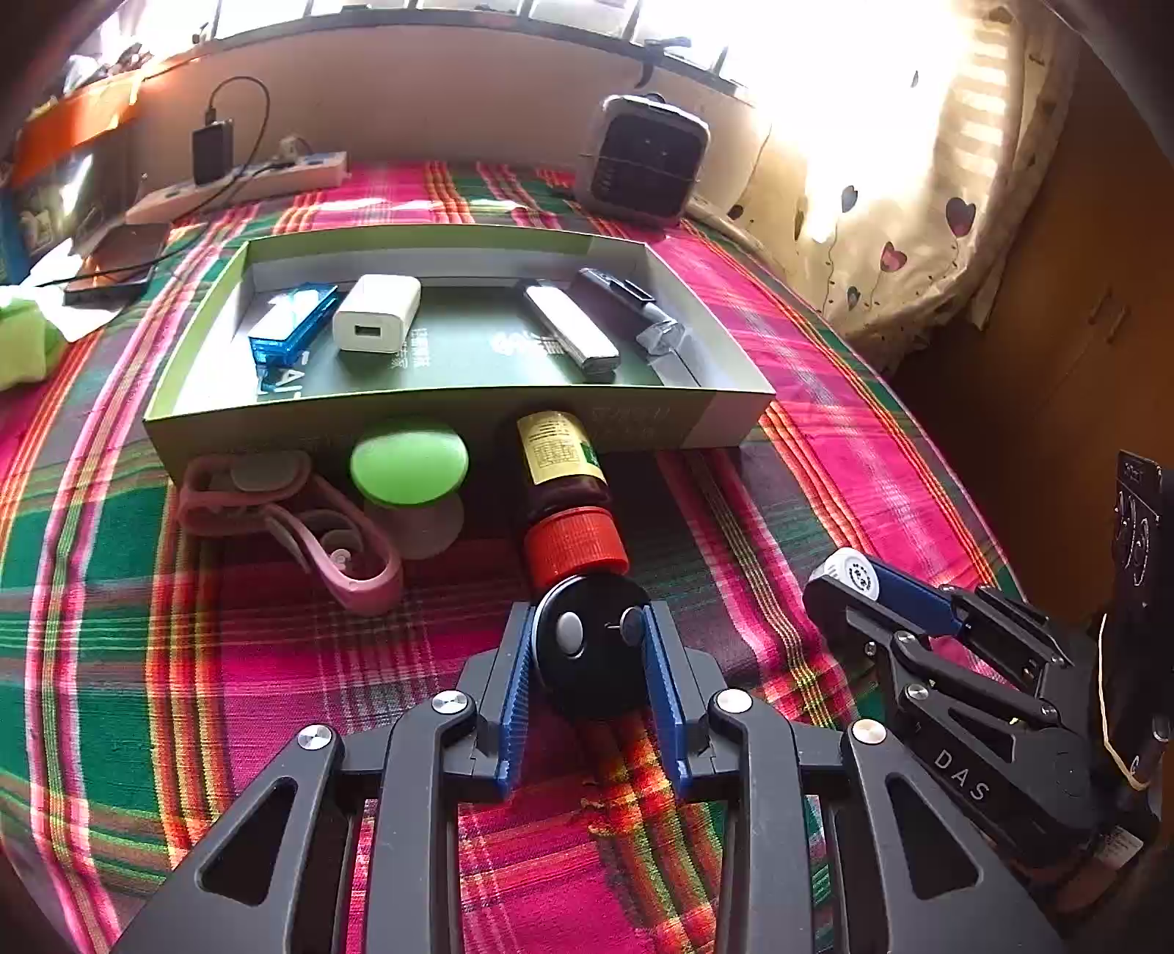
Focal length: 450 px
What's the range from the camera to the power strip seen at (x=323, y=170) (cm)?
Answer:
Approx. 29.3 cm.
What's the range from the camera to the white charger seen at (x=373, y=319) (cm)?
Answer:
Approx. 16.5 cm.
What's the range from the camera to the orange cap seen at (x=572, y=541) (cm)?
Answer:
Approx. 12.0 cm.
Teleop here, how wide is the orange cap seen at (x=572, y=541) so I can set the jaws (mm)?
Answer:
Approx. 18 mm.
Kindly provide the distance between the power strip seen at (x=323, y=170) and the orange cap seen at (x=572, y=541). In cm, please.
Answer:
Approx. 44.5 cm.
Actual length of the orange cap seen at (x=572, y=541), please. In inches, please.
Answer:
Approx. 1.0 in.
